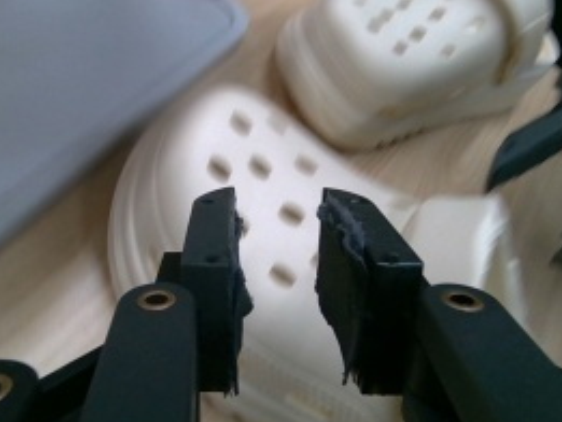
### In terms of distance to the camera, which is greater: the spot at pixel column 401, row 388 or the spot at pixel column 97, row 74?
spot at pixel column 97, row 74

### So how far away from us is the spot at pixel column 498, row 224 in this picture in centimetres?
17.0

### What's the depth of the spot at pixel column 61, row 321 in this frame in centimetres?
17.9

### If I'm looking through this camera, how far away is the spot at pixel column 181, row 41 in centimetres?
27.0

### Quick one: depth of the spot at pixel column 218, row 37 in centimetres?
28.5

